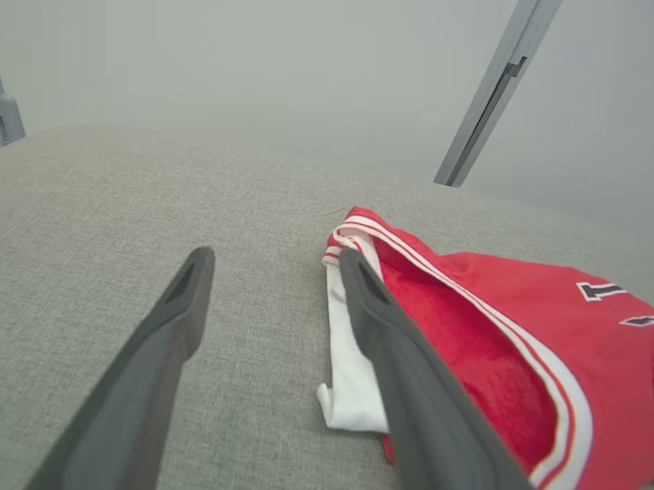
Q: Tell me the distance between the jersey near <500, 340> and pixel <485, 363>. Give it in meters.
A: The distance is about 0.015 m.
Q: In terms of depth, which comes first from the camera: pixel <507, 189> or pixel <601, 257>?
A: The nearer one is pixel <601, 257>.
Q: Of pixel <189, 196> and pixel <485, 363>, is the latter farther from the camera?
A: no
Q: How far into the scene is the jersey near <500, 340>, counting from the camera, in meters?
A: I'd say 0.177 m.
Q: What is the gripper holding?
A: Nothing clearly; its jaws look open.
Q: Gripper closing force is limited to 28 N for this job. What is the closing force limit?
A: 28 N
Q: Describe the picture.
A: Two dark gripper fingers reach over a grey fabric-like surface where a red and white garment with dark markings lies on the right.
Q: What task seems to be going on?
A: The robot seems to be about to handle or fold a piece of clothing.
